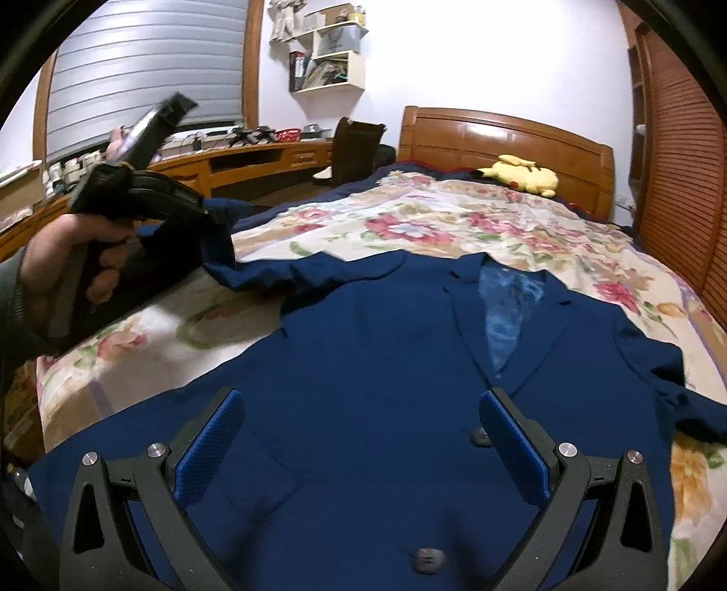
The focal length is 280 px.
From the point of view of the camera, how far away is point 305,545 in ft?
0.37

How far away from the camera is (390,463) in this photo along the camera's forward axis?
0.16 m

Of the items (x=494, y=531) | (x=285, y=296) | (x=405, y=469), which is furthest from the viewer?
(x=285, y=296)

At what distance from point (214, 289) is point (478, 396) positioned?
0.37 m

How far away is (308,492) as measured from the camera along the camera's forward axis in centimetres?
14.4

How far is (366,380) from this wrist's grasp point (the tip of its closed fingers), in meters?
0.10

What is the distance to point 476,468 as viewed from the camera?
0.15m

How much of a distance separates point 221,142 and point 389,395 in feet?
5.61

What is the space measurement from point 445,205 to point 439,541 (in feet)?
3.24

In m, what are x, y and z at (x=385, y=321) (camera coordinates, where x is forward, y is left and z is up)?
(0.292, -0.028, -0.013)

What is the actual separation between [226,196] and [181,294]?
1.08m

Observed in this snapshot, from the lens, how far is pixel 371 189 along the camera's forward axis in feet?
3.74

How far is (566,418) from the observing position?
0.18 m

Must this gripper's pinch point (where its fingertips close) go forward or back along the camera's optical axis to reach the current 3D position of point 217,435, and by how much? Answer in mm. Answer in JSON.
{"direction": "back", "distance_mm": 47}

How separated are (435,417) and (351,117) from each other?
218.7cm

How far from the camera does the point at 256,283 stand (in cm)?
31.4

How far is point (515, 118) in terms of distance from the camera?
1.21m

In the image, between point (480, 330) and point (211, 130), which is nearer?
point (480, 330)

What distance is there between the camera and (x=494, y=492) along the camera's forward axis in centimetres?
13.6

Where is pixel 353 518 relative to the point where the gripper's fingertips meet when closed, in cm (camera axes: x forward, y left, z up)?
(0.1, 0.4, -8.4)

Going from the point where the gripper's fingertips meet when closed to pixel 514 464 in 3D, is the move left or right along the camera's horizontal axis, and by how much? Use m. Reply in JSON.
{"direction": "right", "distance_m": 0.050}

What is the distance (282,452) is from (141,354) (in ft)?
0.72

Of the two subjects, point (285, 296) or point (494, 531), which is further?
point (285, 296)

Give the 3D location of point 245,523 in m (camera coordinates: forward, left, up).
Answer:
(0.119, 0.066, -0.125)

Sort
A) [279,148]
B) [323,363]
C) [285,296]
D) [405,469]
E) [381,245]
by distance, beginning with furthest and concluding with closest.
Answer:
[279,148], [381,245], [285,296], [323,363], [405,469]

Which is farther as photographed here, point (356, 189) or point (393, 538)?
point (356, 189)

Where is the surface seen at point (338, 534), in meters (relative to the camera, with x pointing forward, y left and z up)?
(0.120, 0.011, -0.127)
